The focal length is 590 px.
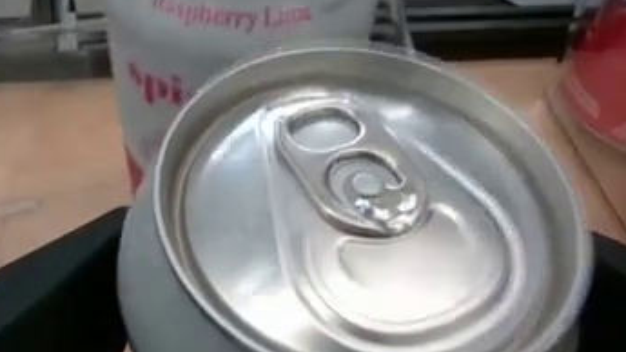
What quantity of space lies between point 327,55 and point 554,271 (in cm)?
4.2

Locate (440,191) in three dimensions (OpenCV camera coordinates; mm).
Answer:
(17, 2, 80)

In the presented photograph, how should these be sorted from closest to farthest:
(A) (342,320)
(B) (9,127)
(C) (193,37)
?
1. (A) (342,320)
2. (C) (193,37)
3. (B) (9,127)

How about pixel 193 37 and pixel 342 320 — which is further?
pixel 193 37

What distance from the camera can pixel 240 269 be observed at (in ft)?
0.232

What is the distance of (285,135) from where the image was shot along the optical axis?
8.0 cm

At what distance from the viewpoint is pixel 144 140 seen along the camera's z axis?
0.146 meters

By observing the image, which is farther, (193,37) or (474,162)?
(193,37)

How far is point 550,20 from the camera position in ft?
1.026

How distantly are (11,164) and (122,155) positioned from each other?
46 millimetres

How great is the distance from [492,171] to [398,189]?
0.015 metres

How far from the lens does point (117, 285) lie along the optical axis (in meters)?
0.087

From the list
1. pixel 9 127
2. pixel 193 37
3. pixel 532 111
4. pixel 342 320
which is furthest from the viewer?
pixel 532 111

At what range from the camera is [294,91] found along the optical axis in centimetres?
8.5

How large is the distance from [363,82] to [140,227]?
3.9cm

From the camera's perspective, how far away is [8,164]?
23.4cm

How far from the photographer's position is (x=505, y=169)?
8.4cm

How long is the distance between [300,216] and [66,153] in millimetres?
198

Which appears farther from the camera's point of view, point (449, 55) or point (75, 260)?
point (449, 55)

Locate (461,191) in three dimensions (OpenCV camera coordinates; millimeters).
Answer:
(20, 2, 81)

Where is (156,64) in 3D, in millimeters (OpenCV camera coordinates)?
(-35, -25, 126)

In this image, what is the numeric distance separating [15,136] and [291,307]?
0.720ft

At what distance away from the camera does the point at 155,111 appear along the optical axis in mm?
137
